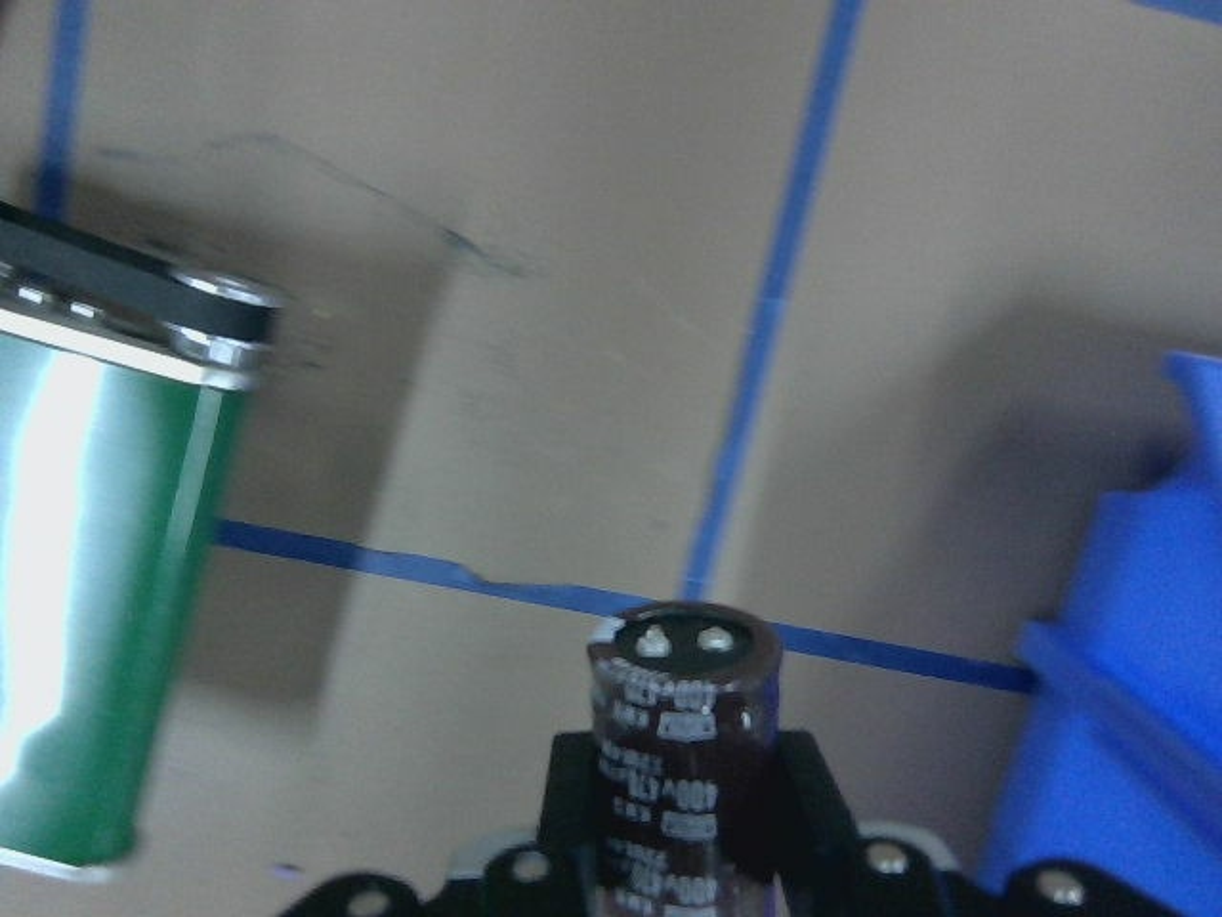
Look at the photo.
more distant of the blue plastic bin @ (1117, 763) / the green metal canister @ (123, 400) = blue plastic bin
